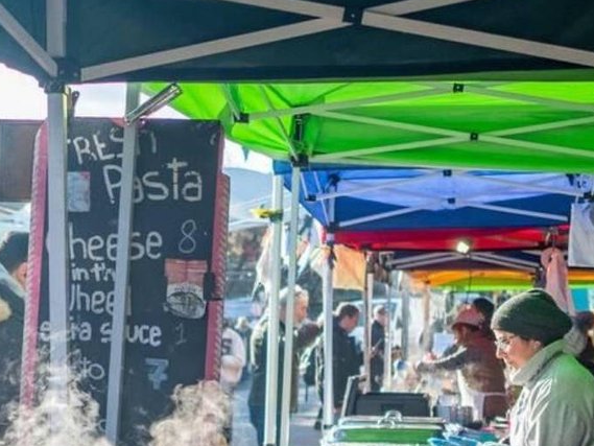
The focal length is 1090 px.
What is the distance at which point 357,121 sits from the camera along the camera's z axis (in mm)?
6952

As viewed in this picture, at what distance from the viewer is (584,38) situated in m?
3.69

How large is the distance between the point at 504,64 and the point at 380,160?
3522 millimetres

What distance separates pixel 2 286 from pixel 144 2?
233 cm

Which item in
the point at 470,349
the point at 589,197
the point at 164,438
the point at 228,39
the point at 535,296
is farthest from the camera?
the point at 470,349

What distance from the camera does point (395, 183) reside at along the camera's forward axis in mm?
8929

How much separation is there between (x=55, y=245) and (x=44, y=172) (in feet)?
1.75

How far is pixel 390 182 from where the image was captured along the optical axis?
897cm

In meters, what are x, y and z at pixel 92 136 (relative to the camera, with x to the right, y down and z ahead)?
(-0.86, -0.37, 4.56)

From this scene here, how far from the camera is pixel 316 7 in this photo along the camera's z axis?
134 inches

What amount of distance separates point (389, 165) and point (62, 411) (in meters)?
3.82

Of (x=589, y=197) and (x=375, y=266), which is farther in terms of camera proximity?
(x=375, y=266)

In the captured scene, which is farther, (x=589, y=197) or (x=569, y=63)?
(x=589, y=197)

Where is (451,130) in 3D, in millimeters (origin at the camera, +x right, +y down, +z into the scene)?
(919, -556, 6949)

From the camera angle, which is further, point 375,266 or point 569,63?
point 375,266

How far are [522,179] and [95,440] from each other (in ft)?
19.6

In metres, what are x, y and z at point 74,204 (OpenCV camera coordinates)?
(-0.93, -0.08, 4.52)

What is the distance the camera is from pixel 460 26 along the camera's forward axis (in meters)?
3.65

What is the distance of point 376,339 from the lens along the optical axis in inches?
747

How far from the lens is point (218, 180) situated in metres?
4.48

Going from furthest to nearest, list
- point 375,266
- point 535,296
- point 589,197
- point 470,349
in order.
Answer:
point 375,266 > point 470,349 > point 589,197 > point 535,296

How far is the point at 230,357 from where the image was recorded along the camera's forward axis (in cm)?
1202

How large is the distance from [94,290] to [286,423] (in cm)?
365
